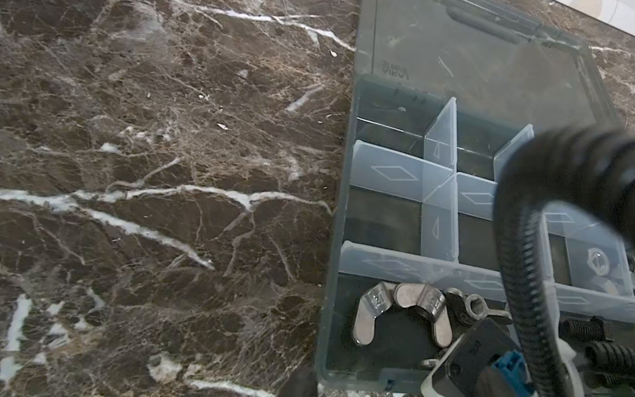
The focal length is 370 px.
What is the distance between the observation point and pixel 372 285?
264mm

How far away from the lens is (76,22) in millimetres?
306

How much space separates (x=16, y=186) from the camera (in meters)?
0.257

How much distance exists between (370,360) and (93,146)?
220 mm

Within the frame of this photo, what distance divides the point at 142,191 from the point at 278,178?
0.276ft

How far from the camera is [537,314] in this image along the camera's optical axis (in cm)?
7.6

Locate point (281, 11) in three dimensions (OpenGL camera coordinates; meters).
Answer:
(-0.030, 0.160, -0.349)

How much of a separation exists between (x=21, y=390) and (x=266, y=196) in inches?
5.92

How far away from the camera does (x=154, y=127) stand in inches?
11.22

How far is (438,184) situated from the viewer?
26.4 centimetres

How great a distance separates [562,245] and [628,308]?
73 mm

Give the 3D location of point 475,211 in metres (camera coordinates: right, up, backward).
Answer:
(0.131, -0.010, -0.291)

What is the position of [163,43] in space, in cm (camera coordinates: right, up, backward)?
(-11.4, 11.2, -31.3)

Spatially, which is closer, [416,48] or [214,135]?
[214,135]

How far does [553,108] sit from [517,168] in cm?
40.5

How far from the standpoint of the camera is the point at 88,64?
295mm

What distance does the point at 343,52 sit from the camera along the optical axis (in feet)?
1.135

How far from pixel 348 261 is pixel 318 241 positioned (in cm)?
4.5

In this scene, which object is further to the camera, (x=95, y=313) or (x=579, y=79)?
(x=579, y=79)

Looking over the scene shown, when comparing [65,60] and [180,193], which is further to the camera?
[65,60]

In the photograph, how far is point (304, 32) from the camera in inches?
13.57

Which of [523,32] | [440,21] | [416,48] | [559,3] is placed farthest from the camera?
[559,3]

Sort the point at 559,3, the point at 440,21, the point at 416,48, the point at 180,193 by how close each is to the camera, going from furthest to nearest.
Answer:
the point at 559,3
the point at 440,21
the point at 416,48
the point at 180,193
